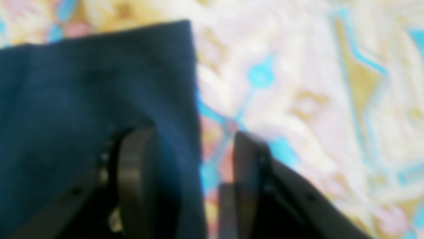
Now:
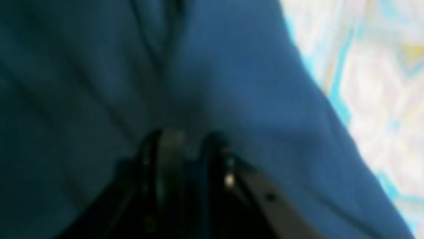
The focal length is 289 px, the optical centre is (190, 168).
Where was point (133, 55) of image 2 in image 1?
out of view
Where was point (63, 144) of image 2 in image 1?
out of view
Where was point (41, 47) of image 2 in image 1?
out of view
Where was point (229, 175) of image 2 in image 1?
on the gripper
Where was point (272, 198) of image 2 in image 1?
on the gripper
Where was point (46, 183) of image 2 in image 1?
out of view
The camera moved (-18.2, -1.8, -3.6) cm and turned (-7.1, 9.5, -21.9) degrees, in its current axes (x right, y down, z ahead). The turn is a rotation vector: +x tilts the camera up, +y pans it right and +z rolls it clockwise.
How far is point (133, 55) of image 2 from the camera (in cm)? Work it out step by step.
Match in image 1: out of view, so can't triangulate
Depth by eye: about 11.5 cm
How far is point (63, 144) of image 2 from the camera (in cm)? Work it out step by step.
Match in image 1: out of view, so can't triangulate
Depth by eye: about 12.0 cm
